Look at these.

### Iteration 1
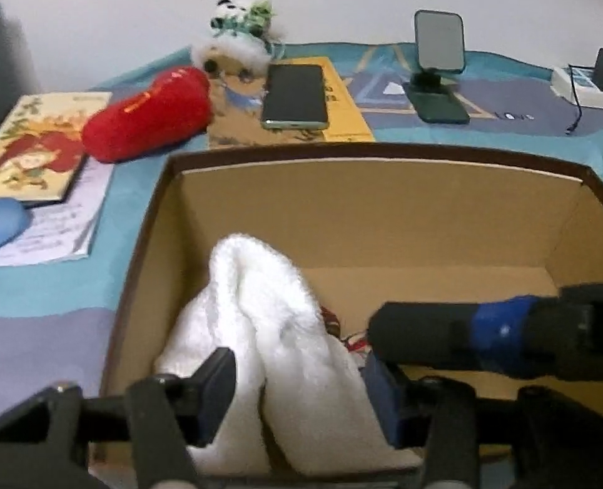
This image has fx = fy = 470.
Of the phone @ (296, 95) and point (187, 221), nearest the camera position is point (187, 221).
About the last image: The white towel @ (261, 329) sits 219 mm from the camera.
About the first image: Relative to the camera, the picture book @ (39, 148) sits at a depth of 465 mm.

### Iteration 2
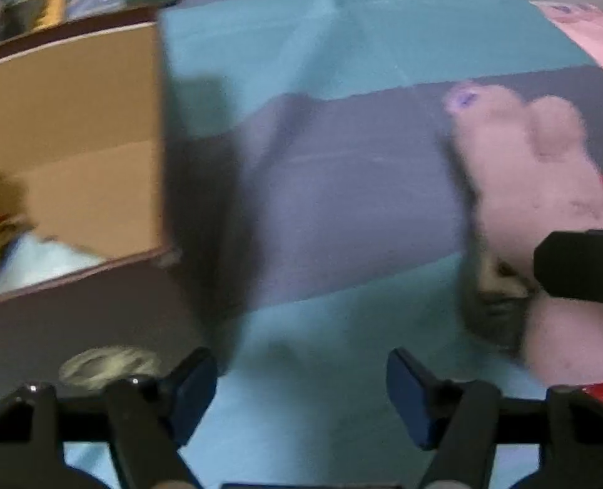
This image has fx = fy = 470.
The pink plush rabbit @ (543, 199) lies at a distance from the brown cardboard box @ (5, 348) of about 236 mm.
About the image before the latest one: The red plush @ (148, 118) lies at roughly 460 mm from the camera.

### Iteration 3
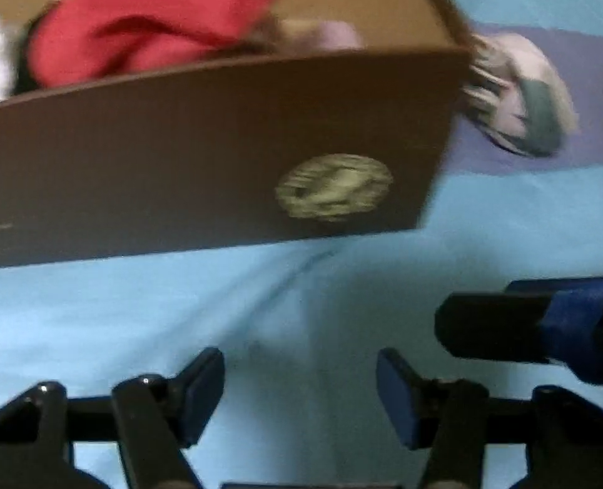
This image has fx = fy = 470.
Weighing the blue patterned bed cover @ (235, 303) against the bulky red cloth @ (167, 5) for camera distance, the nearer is the bulky red cloth.
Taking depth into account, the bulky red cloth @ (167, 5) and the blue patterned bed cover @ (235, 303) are 128 mm apart.
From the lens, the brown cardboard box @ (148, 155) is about 158 mm away.
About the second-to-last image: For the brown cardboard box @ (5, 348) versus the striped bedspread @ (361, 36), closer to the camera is the brown cardboard box.
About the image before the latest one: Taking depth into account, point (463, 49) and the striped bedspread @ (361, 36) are 98 mm apart.
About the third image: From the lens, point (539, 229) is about 232 mm away.
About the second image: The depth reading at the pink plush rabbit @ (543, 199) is 187 mm.
